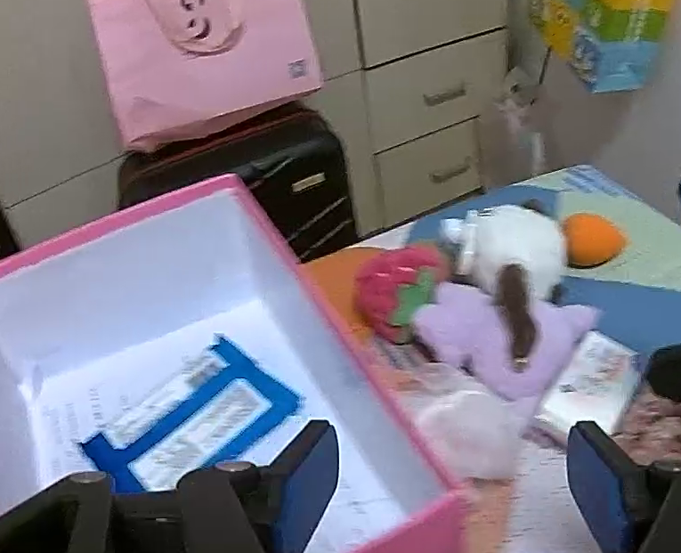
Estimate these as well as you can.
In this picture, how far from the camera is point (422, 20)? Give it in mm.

about 1217 millimeters

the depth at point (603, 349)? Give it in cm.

about 39 centimeters

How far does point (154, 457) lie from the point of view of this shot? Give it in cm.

about 38 centimeters

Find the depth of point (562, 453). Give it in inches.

about 14 inches

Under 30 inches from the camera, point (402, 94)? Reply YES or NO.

NO

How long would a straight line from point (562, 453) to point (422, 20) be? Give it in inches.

about 41 inches

